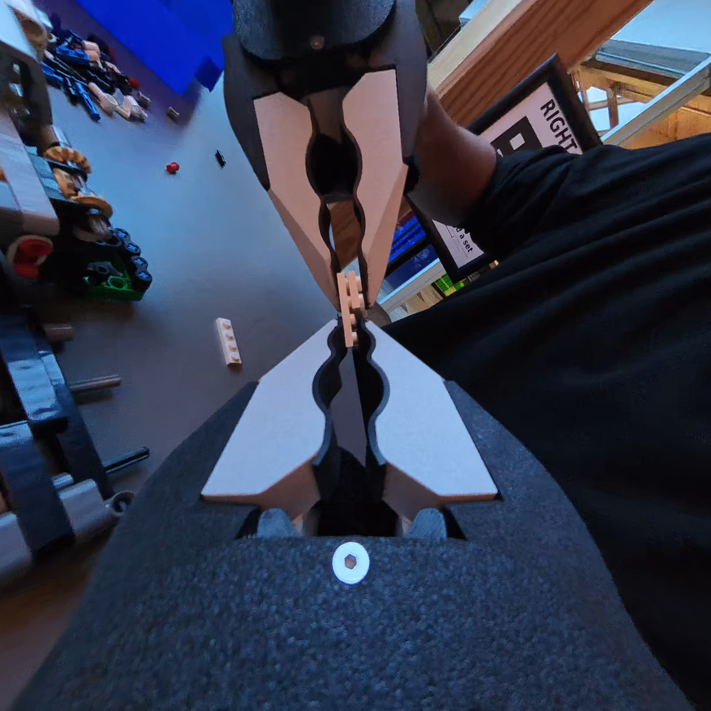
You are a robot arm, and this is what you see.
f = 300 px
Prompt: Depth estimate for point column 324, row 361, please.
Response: Estimated at 4.1 in.

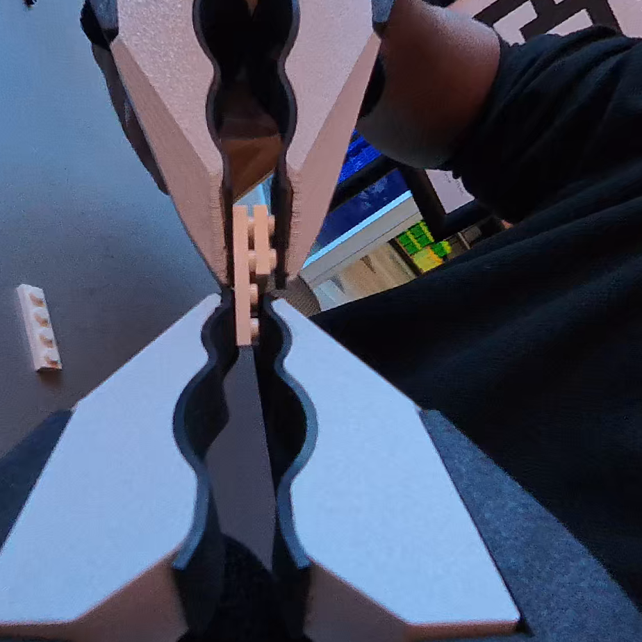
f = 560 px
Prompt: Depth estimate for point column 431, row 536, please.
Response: Estimated at 2.9 in.

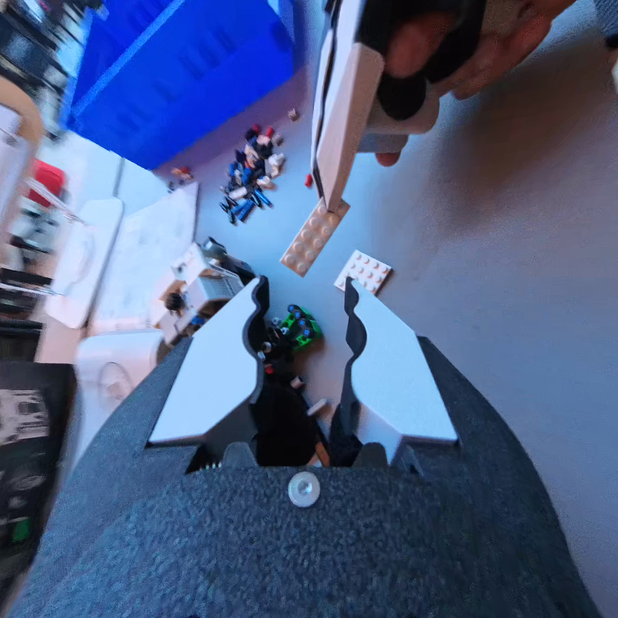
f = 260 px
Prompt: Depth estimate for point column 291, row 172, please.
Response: Estimated at 10.1 in.

